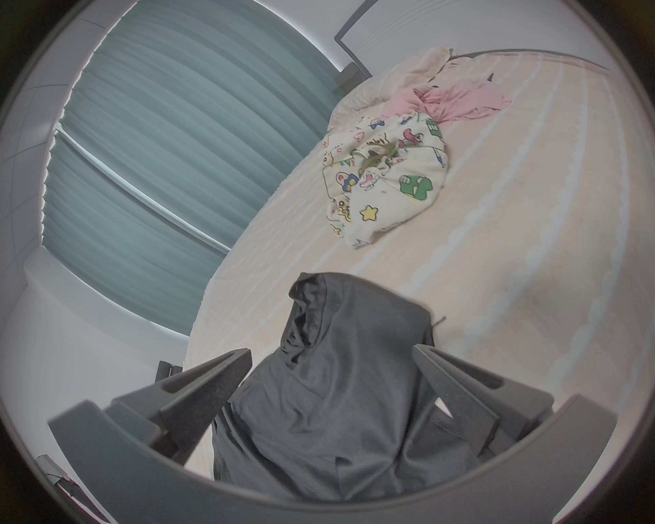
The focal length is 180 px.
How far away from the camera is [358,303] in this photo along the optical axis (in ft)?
0.636

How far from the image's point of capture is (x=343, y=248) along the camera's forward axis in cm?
29.1

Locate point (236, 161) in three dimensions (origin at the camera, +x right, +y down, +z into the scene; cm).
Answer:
(-70.1, -78.7, 117.4)

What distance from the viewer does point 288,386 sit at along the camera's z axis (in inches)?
8.46

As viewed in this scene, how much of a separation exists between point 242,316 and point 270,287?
0.144 meters

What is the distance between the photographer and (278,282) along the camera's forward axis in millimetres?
400

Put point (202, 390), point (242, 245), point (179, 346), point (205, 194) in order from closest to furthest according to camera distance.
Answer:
point (202, 390) < point (242, 245) < point (205, 194) < point (179, 346)

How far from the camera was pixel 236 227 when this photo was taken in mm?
1466

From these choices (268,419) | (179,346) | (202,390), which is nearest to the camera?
(202,390)

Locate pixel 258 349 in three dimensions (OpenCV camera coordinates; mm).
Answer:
(-138, 176, 321)

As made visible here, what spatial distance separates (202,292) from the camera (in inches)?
66.15

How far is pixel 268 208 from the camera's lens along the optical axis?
2.997 feet

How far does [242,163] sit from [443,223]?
1482 millimetres

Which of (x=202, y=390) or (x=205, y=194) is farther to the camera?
(x=205, y=194)

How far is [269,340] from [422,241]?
30.5 centimetres

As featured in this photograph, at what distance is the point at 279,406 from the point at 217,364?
21.2cm

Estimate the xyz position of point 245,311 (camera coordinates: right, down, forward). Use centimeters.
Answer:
(-22.6, 13.6, 45.6)

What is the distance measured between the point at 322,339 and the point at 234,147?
1499 mm

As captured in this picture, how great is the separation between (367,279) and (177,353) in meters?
2.692

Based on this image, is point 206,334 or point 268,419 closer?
point 268,419

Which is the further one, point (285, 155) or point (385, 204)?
point (285, 155)

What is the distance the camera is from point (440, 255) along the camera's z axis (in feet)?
0.558

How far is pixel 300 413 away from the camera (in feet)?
0.585
